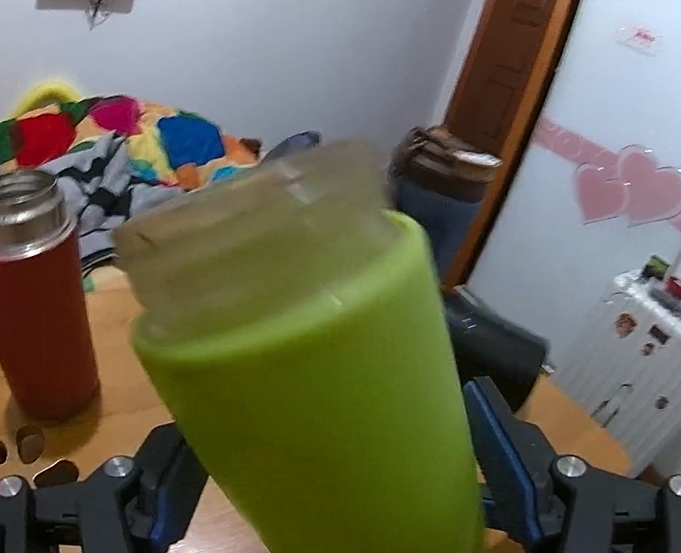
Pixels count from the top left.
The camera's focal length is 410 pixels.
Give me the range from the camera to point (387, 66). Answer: 2095 mm.
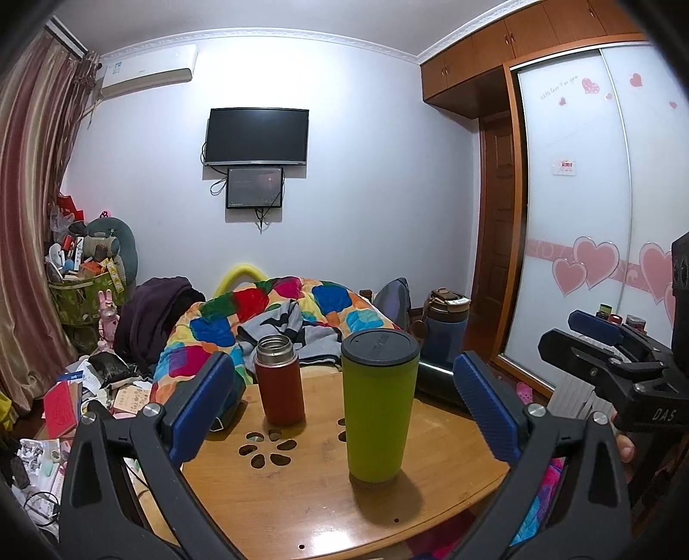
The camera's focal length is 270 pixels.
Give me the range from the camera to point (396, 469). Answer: 227 mm.
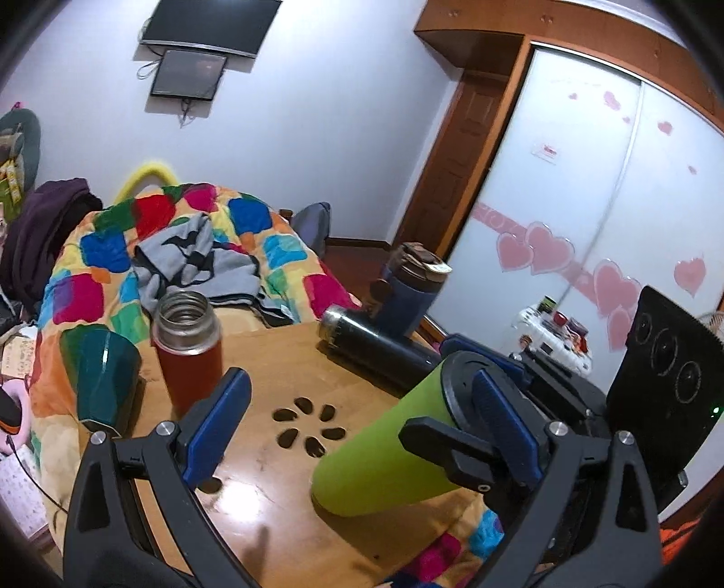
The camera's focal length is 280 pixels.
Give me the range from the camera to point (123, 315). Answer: 407 mm.
